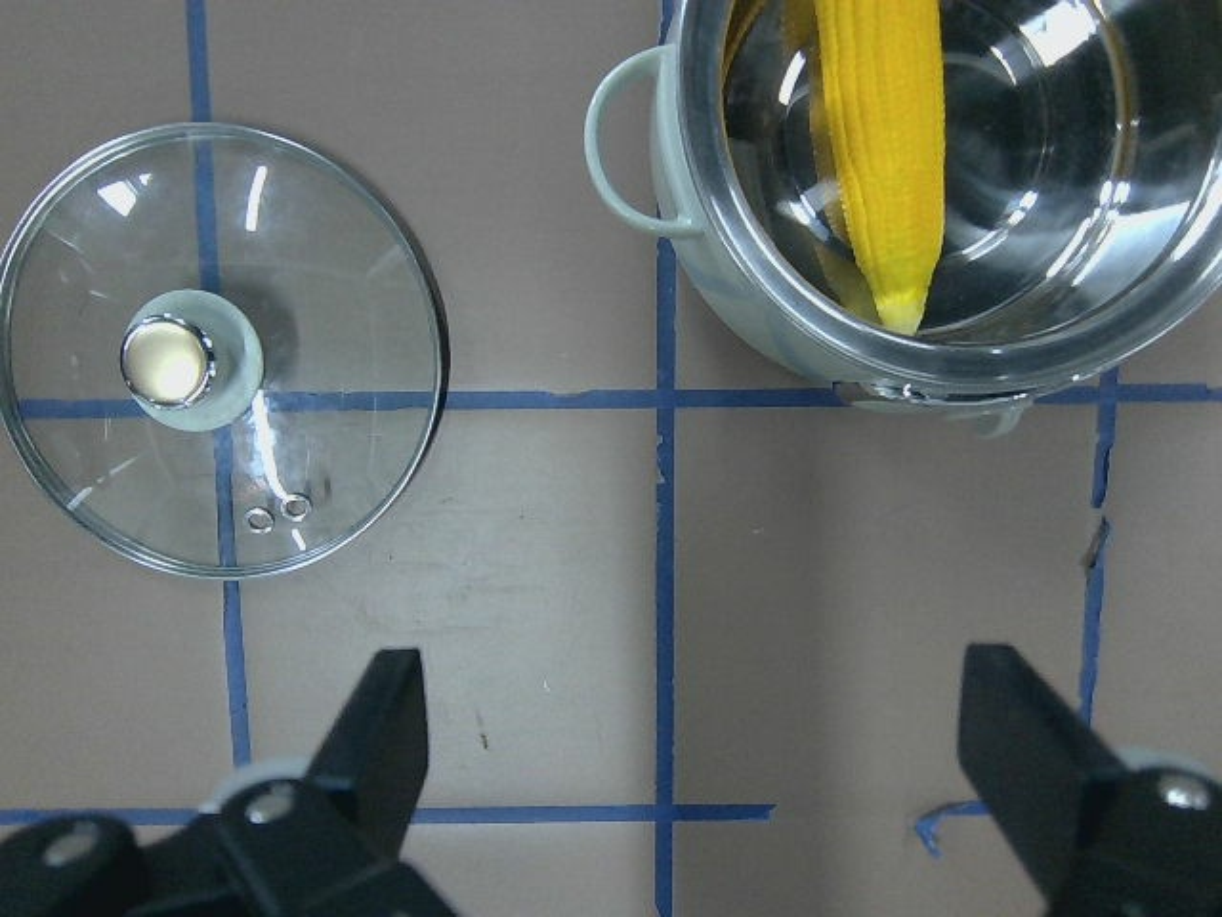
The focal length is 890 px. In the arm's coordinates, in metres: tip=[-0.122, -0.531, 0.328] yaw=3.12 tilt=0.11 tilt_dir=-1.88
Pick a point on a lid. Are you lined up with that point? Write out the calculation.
Lid: pixel (222, 371)
Going straight down, the gripper lands at: (643, 466)
Error right in the picture ≈ -0.204 m
Error up in the picture ≈ 0.055 m
Picture right, in the arm's axes = (cos(yaw), sin(yaw)) = (cos(3.12), sin(3.12)) = (-1.000, 0.022)
Picture up, in the arm's axes = (-sin(yaw), cos(yaw)) = (-0.022, -1.000)
Move = error right × picture right + error up × picture up = -0.204 × (-1.000, 0.022) + 0.055 × (-0.022, -1.000) = (0.203, -0.059) m
Goal = tip + move = (-0.122, -0.531) + (0.203, -0.059) = (0.081, -0.590) m
Distance to move = √(0.203² + (-0.059)²) = 0.211 m
Lined up (within 0.02 m)? 0.211 ≥ 0.02, so no
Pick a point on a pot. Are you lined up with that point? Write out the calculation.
Pot: pixel (1083, 104)
Going straight down, the gripper lands at: (643, 466)
Error right in the picture ≈ 0.201 m
Error up in the picture ≈ 0.170 m
Picture right, in the arm's axes = (cos(yaw), sin(yaw)) = (cos(3.12), sin(3.12)) = (-1.000, 0.022)
Picture up, in the arm's axes = (-sin(yaw), cos(yaw)) = (-0.022, -1.000)
Move = error right × picture right + error up × picture up = 0.201 × (-1.000, 0.022) + 0.170 × (-0.022, -1.000) = (-0.205, -0.166) m
Goal = tip + move = (-0.122, -0.531) + (-0.205, -0.166) = (-0.327, -0.697) m
Distance to move = √((-0.205)² + (-0.166)²) = 0.264 m
Lined up (within 0.02 m)? 0.264 ≥ 0.02, so no
